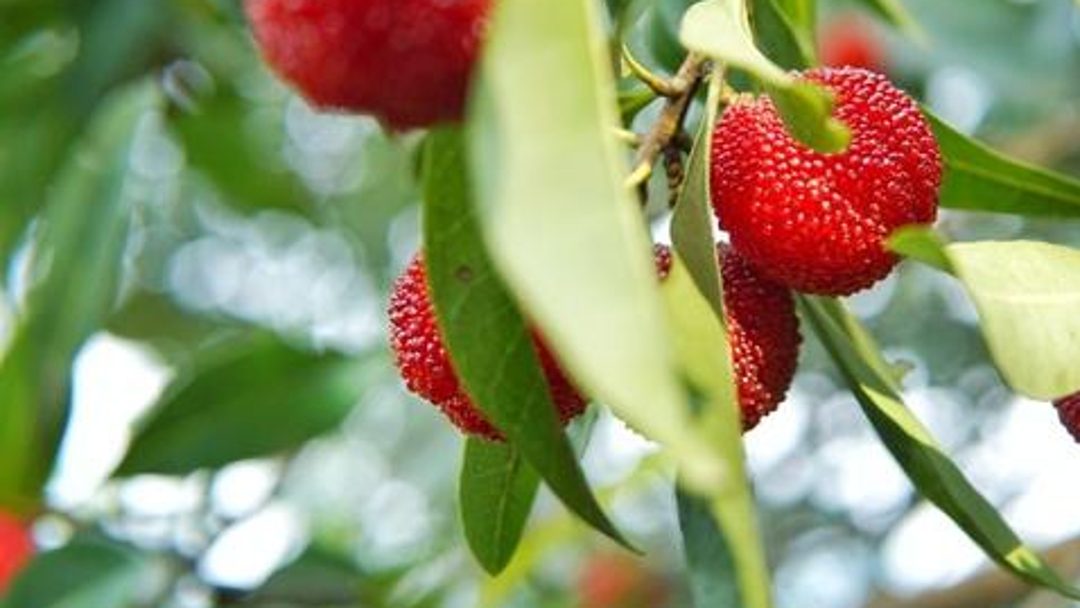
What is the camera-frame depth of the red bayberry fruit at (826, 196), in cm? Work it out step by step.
Edges: (709, 182), (941, 182)
Physical size parallel to the image plane: about 2.5 cm
Size in pixels = 941 - 709 = 232 px
Focal length: about 2750 px
Distance = focal length * physical size / size in pixels = 2750 * 2.5 / 232 = 29.6 cm
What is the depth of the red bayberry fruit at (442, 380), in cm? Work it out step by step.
Edges: (393, 284), (585, 411)
Physical size parallel to the image plane: about 2.5 cm
Size in pixels = sqrt((585 - 393)^2 + (411 - 284)^2) = 230 px
Distance = focal length * physical size / size in pixels = 2750 * 2.5 / 230 = 29.9 cm
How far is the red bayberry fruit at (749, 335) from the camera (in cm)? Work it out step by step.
Edges: (657, 243), (756, 425)
Physical size parallel to the image plane: about 2.3 cm
Size in pixels = sqrt((756 - 657)^2 + (425 - 243)^2) = 207 px
Distance = focal length * physical size / size in pixels = 2750 * 2.3 / 207 = 30.6 cm
